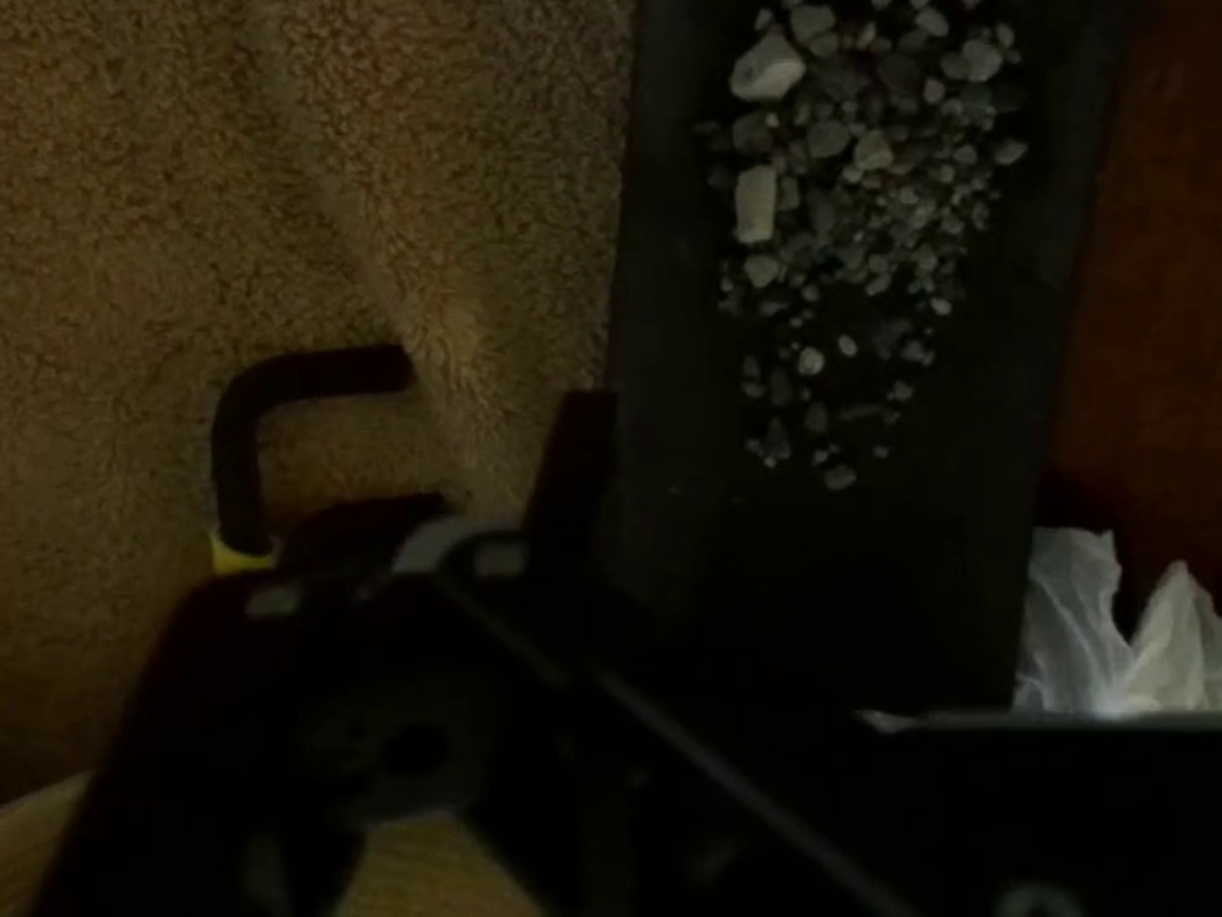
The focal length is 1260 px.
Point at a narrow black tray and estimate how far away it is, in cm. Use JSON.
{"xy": [857, 578], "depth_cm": 29.5}
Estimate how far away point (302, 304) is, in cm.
29.4
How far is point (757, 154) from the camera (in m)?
0.27
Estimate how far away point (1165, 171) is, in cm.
28.9
